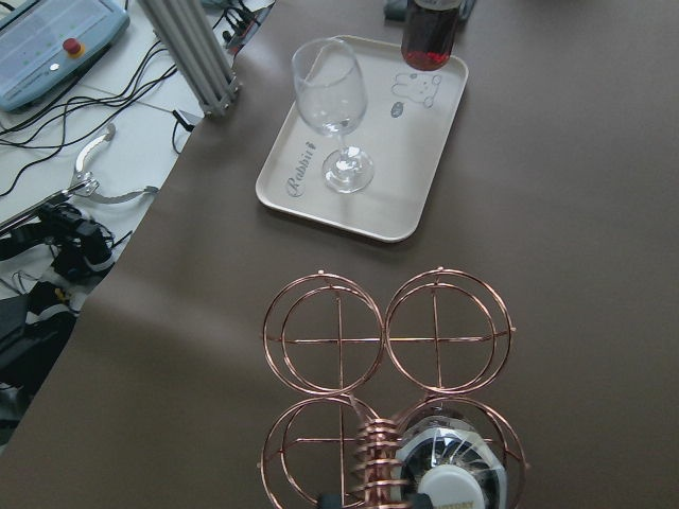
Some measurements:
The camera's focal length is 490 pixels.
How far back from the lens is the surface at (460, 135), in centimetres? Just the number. 68.3
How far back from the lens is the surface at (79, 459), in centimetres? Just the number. 54.8
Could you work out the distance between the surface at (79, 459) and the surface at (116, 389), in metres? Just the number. 0.082
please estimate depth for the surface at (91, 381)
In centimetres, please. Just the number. 58.5
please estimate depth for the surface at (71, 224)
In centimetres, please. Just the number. 83.0
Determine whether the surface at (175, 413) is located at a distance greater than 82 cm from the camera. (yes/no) no
